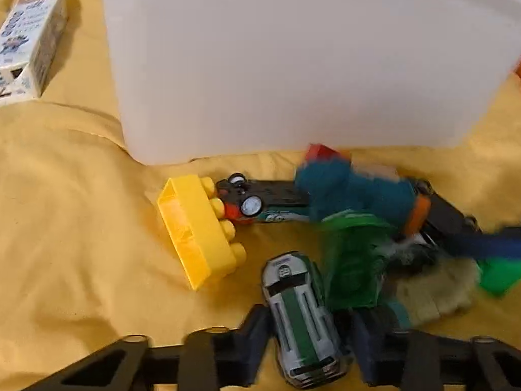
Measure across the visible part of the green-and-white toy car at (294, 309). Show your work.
Actual size ≈ 5.6 cm
Edges: (277, 256), (320, 385)
Apparent size = √((320 - 277)² + (385 - 256)²) = 136 px
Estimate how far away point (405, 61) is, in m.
0.184
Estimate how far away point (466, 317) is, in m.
0.196
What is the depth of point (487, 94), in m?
0.225
